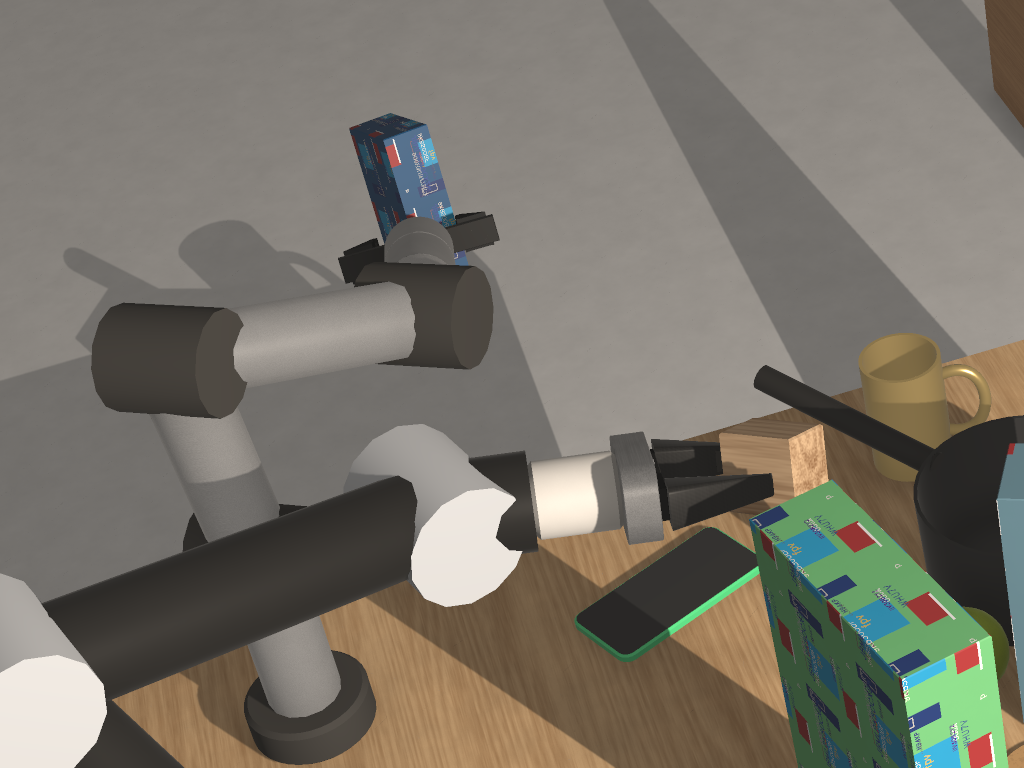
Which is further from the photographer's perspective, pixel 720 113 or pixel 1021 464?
pixel 720 113

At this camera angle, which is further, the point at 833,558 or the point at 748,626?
the point at 748,626

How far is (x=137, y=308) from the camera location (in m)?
1.821

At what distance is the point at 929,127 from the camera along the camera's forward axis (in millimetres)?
3899

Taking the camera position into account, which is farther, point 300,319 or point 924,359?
point 924,359

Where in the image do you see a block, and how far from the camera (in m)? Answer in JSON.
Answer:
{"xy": [776, 456], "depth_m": 1.787}

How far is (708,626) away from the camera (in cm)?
206.0

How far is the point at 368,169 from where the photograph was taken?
2211 mm

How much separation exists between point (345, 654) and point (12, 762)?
1.889 feet

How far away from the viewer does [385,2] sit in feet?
15.076

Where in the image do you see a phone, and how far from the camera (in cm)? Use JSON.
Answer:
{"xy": [668, 594], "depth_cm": 208.8}

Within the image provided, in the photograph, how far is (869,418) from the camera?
2.060 meters

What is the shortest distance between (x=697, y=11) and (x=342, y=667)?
2473mm

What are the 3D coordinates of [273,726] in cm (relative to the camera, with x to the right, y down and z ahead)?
(-18.9, 27.1, 202.0)

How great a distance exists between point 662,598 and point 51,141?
2.598 m

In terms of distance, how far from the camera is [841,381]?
3.446 metres

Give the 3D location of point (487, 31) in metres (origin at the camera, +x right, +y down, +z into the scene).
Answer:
(-0.042, -0.611, 4.430)

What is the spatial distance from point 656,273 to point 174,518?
0.793 m

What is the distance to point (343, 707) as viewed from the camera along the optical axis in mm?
2021
